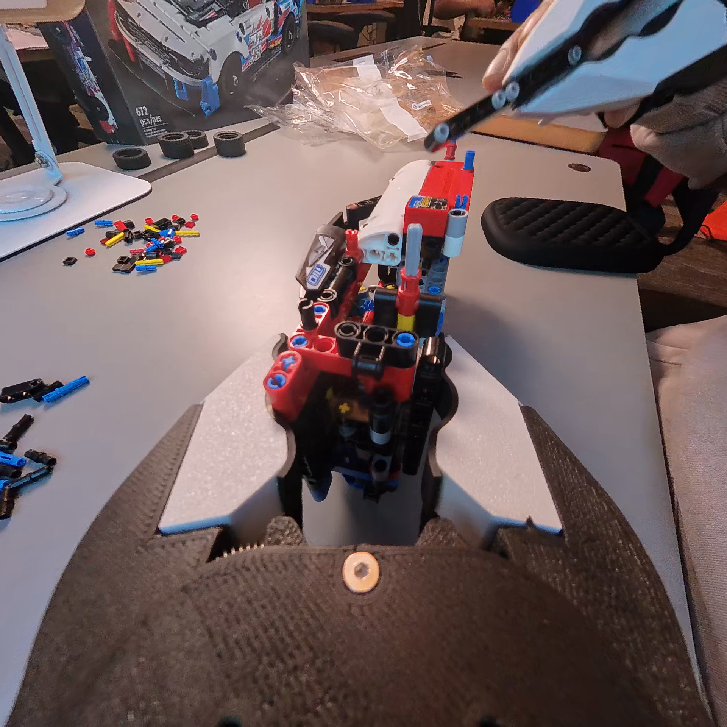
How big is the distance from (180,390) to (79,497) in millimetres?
74

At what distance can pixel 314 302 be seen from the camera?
109mm

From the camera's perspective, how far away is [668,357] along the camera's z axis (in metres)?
0.24

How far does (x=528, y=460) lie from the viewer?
0.07m

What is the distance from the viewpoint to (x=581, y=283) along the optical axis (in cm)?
30.5

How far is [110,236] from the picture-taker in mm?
310

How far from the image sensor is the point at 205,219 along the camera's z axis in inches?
13.68

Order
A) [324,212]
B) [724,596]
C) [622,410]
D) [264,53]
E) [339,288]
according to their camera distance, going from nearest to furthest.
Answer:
[339,288] < [724,596] < [622,410] < [324,212] < [264,53]

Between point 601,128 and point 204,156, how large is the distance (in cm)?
68.3

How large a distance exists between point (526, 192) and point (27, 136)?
2649 mm

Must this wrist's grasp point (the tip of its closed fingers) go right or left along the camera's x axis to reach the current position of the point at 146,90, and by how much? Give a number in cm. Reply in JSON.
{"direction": "left", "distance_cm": 31.9}

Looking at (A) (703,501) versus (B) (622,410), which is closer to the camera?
(A) (703,501)

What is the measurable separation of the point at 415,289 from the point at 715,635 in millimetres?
196

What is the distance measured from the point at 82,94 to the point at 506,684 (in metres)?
0.71

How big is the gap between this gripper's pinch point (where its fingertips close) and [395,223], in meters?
0.05

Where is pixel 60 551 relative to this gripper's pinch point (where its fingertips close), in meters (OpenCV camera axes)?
(-0.146, 0.105, -0.006)

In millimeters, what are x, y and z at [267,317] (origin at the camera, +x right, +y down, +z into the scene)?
(-80, -38, 254)

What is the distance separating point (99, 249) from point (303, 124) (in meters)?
0.42

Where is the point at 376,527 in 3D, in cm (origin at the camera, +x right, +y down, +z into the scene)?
(0.7, 8.6, 16.0)

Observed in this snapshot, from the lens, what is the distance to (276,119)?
55.1 centimetres

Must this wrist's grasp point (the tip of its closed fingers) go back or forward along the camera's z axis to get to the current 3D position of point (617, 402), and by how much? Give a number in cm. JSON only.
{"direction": "forward", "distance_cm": 6.5}

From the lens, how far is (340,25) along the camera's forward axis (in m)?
0.82

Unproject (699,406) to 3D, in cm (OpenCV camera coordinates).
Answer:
(20.4, 2.6, 18.5)

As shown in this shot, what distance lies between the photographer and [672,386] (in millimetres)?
217

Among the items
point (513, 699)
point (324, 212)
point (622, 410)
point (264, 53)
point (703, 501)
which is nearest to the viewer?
point (513, 699)
